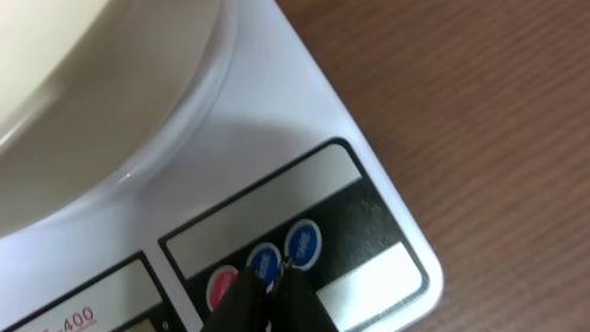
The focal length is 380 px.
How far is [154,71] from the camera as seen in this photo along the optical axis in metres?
0.069

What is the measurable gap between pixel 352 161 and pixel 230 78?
4.9cm

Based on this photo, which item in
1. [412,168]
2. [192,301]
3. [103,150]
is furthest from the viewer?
[412,168]

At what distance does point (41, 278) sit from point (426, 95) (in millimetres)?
148

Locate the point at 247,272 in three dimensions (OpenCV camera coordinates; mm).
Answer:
(-11, 25, 88)

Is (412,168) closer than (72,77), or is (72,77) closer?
(72,77)

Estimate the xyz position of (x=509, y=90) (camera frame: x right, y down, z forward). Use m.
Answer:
(0.080, -0.029, 0.147)

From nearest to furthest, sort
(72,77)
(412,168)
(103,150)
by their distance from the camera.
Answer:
(72,77)
(103,150)
(412,168)

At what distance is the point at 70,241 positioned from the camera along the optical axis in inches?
4.69

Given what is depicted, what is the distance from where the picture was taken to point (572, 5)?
0.152 metres

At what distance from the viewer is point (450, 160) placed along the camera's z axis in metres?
0.143

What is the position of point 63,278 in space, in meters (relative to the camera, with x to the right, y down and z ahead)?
(-0.074, 0.036, 0.118)

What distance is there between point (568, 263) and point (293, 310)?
11.3 cm

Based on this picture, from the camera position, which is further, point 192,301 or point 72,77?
point 192,301

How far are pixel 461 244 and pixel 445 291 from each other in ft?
0.056

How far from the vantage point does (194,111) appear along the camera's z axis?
122 millimetres

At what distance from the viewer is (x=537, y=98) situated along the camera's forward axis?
0.480ft

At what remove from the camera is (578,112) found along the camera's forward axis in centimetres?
14.5

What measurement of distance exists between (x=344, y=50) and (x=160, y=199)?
0.294 ft

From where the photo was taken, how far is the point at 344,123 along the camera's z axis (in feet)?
0.407

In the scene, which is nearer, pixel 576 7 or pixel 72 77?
pixel 72 77

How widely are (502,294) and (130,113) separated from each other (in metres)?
0.131

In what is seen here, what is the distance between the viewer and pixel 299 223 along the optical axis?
12.1 centimetres
